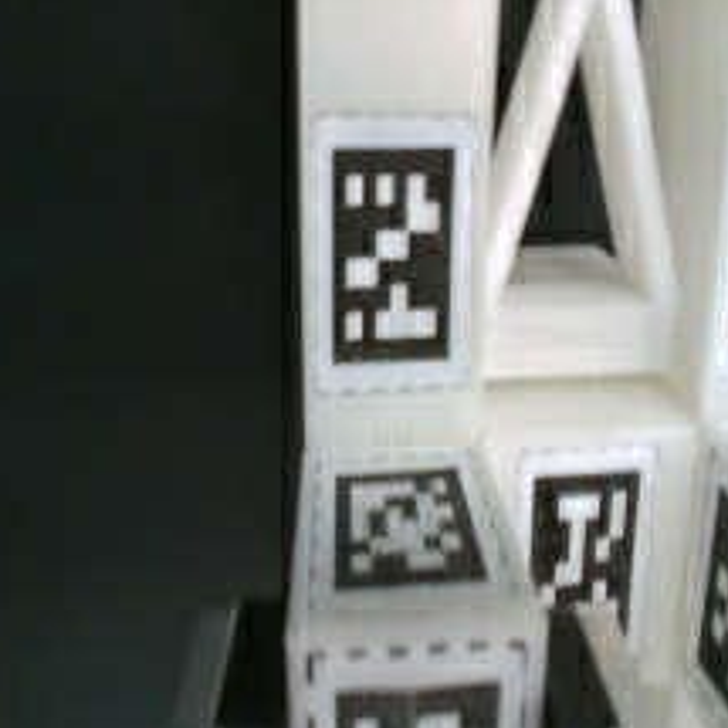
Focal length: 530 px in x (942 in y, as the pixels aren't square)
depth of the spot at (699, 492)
about 9.9 cm
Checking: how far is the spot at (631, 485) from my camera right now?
about 9.9 cm
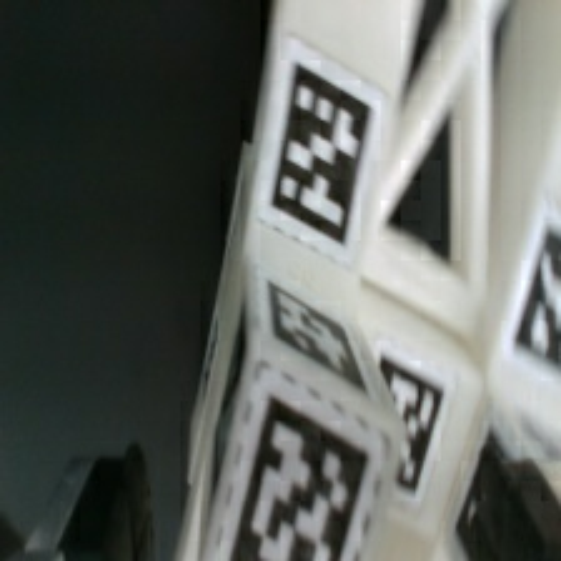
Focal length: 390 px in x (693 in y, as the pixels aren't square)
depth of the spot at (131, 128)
about 18.6 cm
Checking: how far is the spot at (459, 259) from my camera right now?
about 11.8 cm
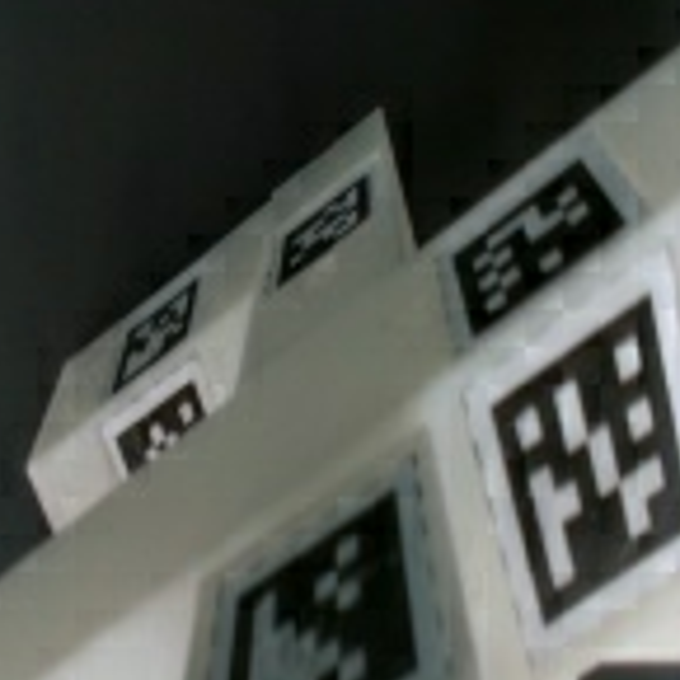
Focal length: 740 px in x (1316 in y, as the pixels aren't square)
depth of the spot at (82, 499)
about 16.6 cm
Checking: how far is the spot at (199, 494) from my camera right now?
about 10.7 cm
